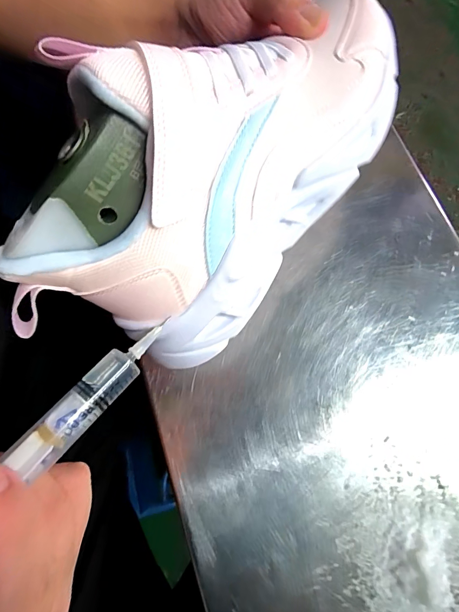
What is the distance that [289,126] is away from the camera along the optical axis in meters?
0.17

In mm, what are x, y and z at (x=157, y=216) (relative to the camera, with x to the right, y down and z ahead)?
(-31, -39, 153)

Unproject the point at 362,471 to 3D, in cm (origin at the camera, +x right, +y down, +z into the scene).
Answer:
(7.9, 9.7, 21.2)

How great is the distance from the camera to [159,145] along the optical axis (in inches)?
5.65

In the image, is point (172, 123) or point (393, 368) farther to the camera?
point (393, 368)

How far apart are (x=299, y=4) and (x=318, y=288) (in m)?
0.16

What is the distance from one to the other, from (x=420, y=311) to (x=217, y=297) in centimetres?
14.1

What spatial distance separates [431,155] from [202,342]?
0.25 meters

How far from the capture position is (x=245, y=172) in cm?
16.4

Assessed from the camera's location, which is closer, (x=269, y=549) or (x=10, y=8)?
(x=269, y=549)

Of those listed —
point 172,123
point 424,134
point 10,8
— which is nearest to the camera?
point 172,123

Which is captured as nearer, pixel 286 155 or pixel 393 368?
pixel 286 155

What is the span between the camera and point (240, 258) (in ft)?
0.58

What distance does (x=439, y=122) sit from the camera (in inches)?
11.36

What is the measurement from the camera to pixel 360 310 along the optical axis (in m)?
0.23

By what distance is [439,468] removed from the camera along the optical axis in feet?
0.68

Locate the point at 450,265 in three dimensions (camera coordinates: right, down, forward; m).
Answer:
(0.151, -0.028, 0.231)

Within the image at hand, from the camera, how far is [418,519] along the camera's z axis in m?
0.20

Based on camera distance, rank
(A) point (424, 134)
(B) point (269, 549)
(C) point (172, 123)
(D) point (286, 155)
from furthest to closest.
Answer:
(A) point (424, 134) > (B) point (269, 549) > (D) point (286, 155) > (C) point (172, 123)

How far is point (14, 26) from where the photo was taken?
246mm

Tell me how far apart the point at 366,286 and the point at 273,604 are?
192 mm

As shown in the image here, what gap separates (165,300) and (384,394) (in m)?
0.15
